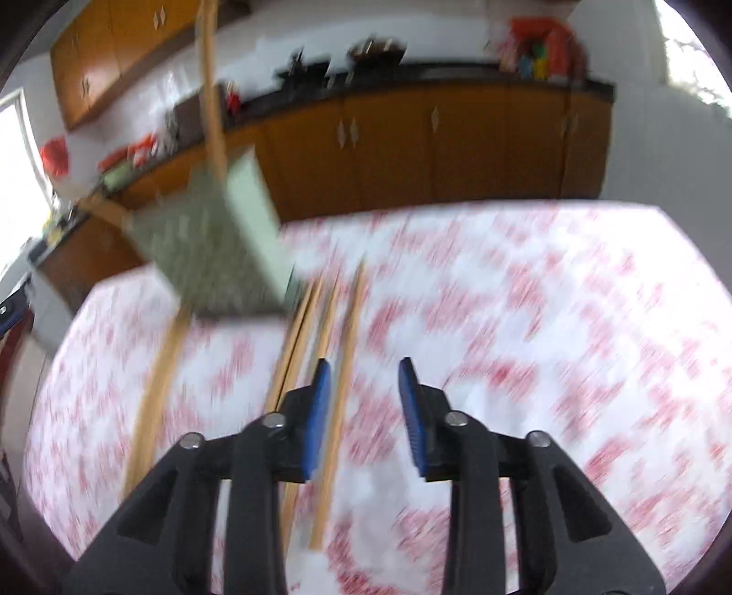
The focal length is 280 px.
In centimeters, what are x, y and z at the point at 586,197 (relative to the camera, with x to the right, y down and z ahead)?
(139.0, -63.3, 126.6)

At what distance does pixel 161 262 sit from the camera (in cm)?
20.6

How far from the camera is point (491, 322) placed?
217 mm

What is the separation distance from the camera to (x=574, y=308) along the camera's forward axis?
0.675ft

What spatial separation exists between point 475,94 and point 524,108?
0.266m

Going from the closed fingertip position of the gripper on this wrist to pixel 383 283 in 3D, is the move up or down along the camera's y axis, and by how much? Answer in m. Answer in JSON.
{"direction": "up", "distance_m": 0.051}

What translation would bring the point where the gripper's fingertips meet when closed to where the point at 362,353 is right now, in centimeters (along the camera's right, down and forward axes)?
(-0.3, 0.6, 9.0)

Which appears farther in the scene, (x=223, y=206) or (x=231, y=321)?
(x=231, y=321)

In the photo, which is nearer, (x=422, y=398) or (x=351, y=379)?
(x=422, y=398)

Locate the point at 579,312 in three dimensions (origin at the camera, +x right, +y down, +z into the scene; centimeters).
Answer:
(19.6, 1.3, 20.2)

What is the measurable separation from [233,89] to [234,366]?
186.2 centimetres

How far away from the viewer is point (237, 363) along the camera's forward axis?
23.0 cm

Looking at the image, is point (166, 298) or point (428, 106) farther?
point (428, 106)

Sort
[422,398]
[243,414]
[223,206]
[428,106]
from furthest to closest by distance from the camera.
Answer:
[428,106], [243,414], [223,206], [422,398]

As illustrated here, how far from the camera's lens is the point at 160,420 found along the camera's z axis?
19.4 centimetres

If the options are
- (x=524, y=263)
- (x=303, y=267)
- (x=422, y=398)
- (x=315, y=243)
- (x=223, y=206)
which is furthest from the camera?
(x=315, y=243)

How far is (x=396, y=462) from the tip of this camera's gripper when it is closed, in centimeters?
7.4

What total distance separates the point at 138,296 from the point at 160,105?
6.584 ft

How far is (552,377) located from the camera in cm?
16.9

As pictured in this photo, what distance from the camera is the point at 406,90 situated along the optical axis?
0.970 m

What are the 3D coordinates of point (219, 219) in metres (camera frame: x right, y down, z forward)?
(-0.102, -0.055, 0.174)

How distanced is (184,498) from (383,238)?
0.308 metres

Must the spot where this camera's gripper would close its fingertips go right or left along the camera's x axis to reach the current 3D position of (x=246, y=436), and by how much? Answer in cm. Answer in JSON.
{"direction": "left", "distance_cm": 3.5}

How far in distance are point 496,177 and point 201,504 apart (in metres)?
1.571

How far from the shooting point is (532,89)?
881 mm

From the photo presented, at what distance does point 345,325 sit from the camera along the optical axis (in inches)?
9.54

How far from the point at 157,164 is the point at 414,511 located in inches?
69.28
